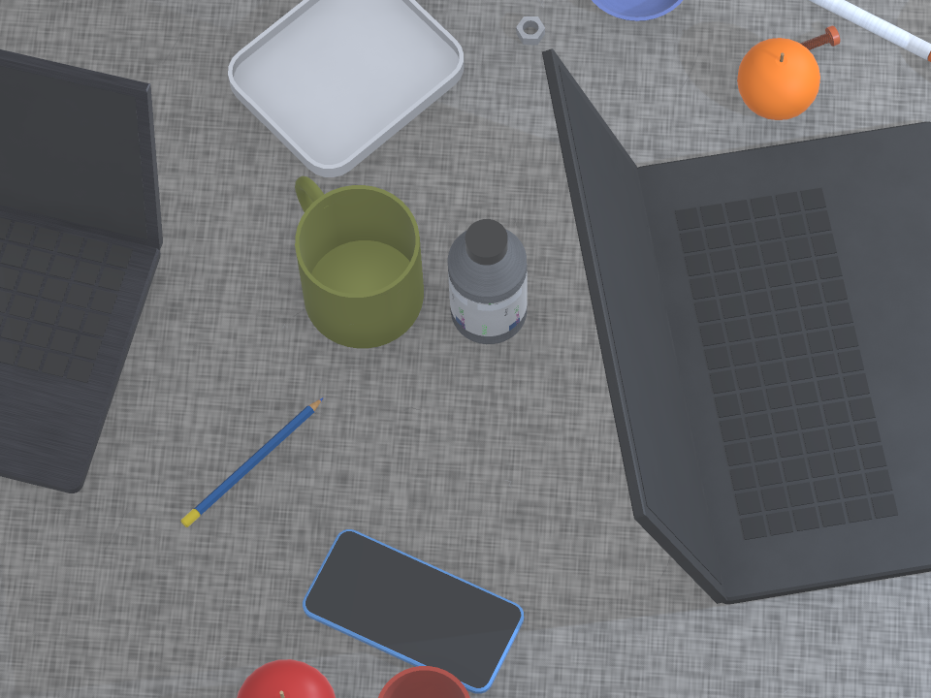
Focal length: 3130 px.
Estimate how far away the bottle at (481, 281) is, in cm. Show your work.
Real size ≈ 5.5 cm
Opposite edges: (449, 281), (527, 281)
Size in pixels = 527 - 449 = 78 px
Depth = focal length · real size / size in pixels = 3130 · 5.5 / 78 = 220.7 cm
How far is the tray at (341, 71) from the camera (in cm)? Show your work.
Real size ≈ 15.6 cm
Opposite edges: (270, 130), (421, 7)
Size in pixels = √((421 - 270)² + (130 - 7)²) = 195 px
Depth = focal length · real size / size in pixels = 3130 · 15.6 / 195 = 250.4 cm
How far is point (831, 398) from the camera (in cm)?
226.4
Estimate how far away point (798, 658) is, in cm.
220.0
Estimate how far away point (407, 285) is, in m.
2.24
